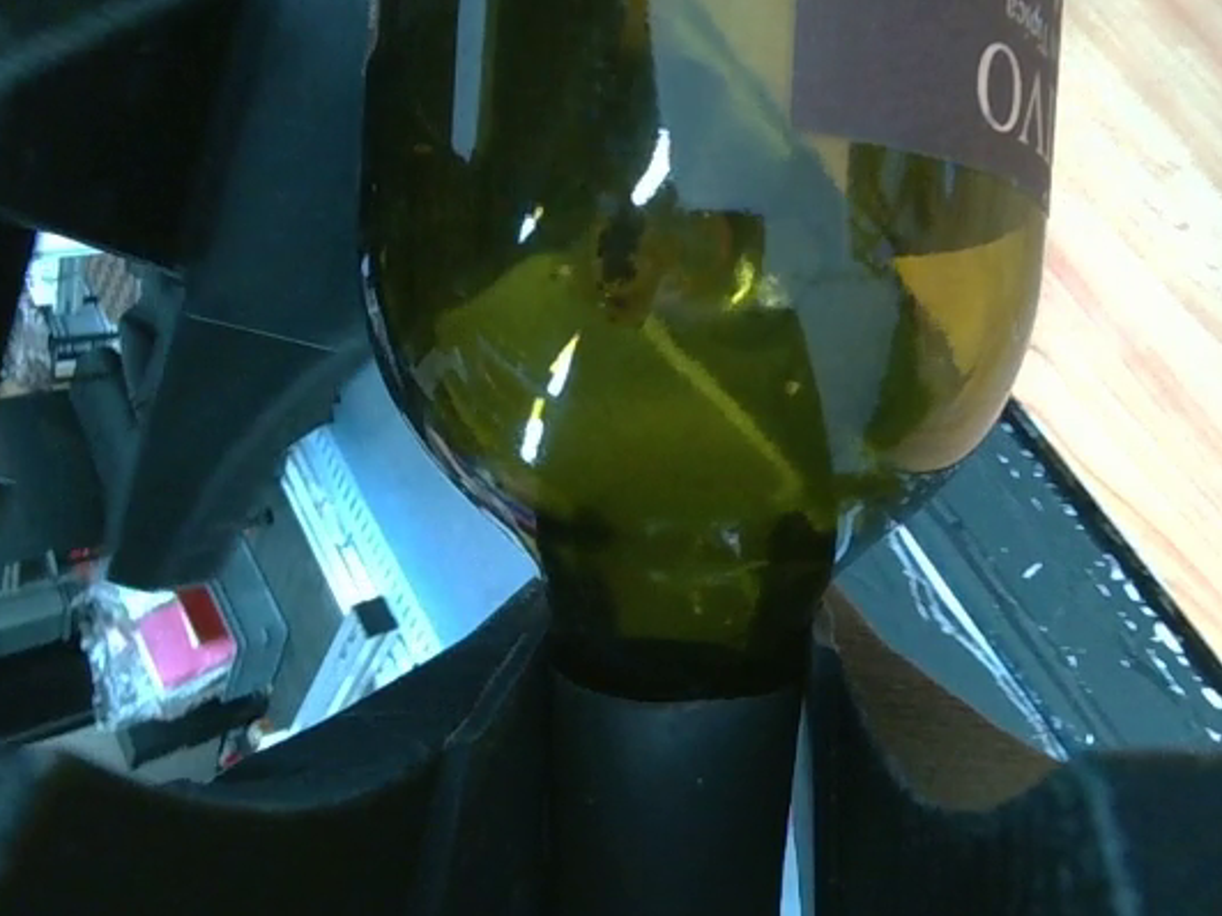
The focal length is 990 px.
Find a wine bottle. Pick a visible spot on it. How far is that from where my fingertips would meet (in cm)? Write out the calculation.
Where the fingertips would meet: at (685, 580), depth ~ 14.9 cm
Wine bottle: at (709, 132), depth ~ 7.8 cm
Forward = object depth - fingertip depth = 7.8 - 14.9 = -7.1 cm
Right of the fingertips ~ 0.5 cm
Down from the fingertips ~ -4.5 cm
Straight-line distance = sqrt(forward**2 + right**2 + down**2) = sqrt((-7.1)**2 + 0.5**2 + (-4.5)**2) = 8.4 cm
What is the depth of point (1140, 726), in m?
0.34
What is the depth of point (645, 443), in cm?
8.7
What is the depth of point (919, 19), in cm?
8.1
